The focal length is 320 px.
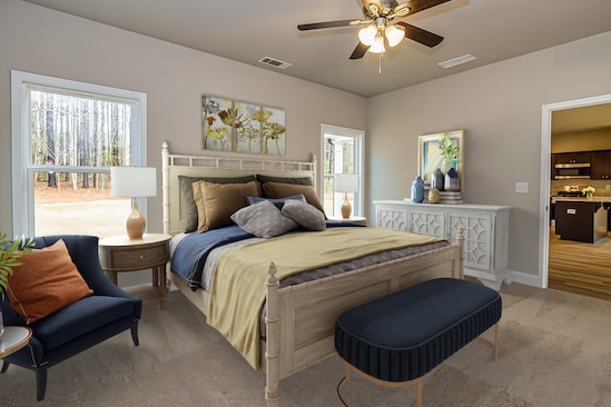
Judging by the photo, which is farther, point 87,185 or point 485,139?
point 485,139

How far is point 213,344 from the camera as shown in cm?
248

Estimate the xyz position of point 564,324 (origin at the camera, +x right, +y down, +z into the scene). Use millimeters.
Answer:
(2237, 1038, 2713)

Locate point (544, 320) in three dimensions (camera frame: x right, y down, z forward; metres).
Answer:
(2.12, 1.03, 2.79)

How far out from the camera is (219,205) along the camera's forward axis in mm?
3228

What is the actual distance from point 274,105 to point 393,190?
2330mm

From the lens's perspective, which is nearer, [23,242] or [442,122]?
[23,242]

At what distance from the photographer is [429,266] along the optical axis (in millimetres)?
2522

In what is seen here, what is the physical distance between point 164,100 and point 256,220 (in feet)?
5.90

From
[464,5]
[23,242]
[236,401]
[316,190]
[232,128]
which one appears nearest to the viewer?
[236,401]

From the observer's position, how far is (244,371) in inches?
83.2

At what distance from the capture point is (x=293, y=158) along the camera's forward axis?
4642mm

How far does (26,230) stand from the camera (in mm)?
2911

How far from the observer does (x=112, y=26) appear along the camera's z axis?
10.4 feet

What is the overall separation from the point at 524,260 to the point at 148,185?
4259mm

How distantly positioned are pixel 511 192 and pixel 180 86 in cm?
415

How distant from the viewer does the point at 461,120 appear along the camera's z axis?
4317 millimetres

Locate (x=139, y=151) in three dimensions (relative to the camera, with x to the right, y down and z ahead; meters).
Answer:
(-1.73, -0.55, 3.42)

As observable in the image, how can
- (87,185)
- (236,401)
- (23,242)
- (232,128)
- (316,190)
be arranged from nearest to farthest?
1. (236,401)
2. (23,242)
3. (87,185)
4. (232,128)
5. (316,190)

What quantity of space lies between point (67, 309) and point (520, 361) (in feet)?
9.71

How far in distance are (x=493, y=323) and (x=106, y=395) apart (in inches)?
94.1

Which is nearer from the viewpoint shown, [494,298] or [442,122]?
[494,298]

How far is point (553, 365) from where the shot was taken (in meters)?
2.11
